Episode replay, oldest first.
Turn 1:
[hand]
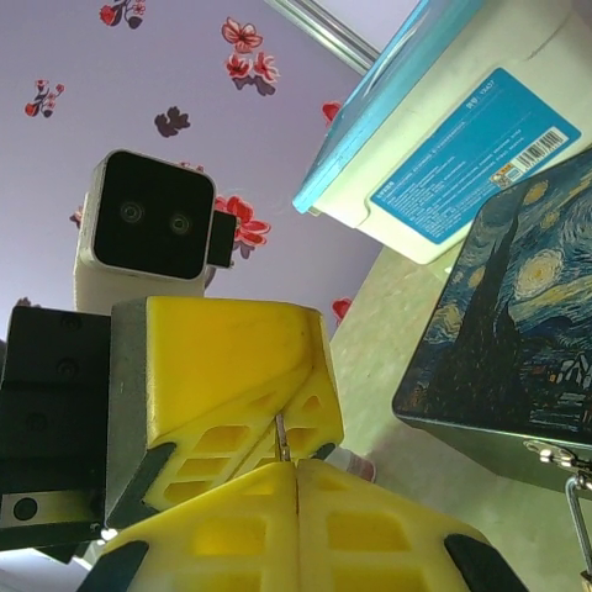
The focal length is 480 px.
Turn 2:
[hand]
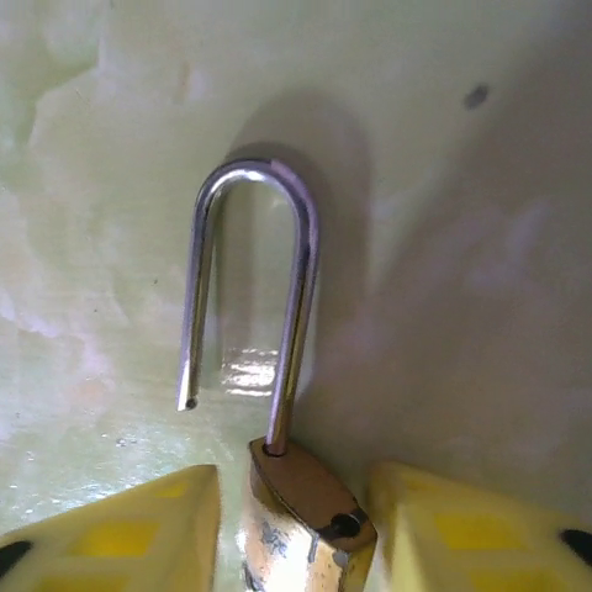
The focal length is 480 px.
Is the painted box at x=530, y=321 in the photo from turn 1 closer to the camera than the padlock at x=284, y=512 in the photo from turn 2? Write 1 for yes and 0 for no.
0
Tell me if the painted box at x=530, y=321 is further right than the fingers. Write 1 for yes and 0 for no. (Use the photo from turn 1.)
1
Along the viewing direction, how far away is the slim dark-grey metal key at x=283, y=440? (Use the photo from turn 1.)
Approx. 11 cm
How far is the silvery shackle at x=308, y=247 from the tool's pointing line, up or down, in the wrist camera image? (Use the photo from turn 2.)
Up by 5 cm
